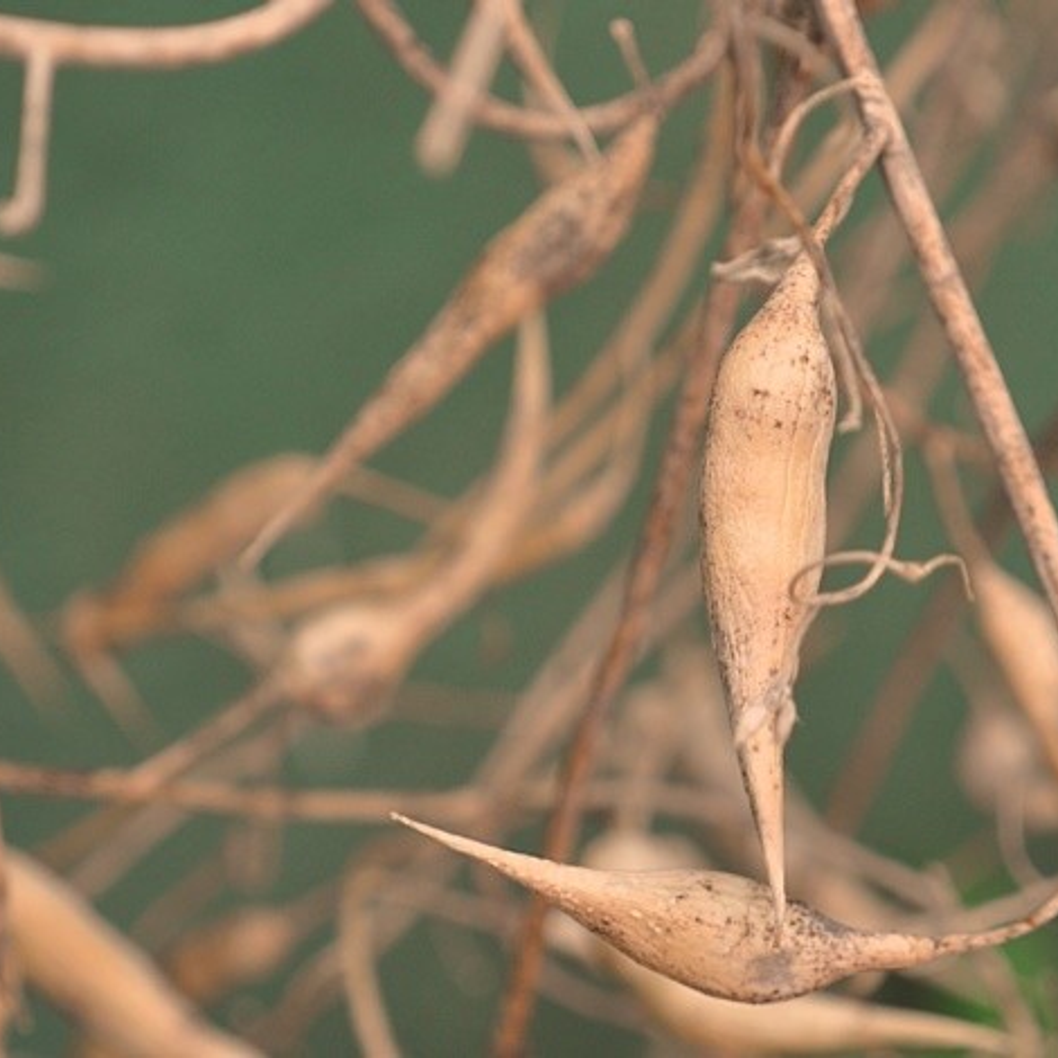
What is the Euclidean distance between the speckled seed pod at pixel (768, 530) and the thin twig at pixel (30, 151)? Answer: ~59 mm
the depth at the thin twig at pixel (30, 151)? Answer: ~234 mm
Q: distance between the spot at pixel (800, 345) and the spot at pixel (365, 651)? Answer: ~98 mm
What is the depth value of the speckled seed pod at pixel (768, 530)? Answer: ~216 mm
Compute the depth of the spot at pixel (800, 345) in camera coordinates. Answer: ~216 mm
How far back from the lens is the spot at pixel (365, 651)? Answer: ~308 mm
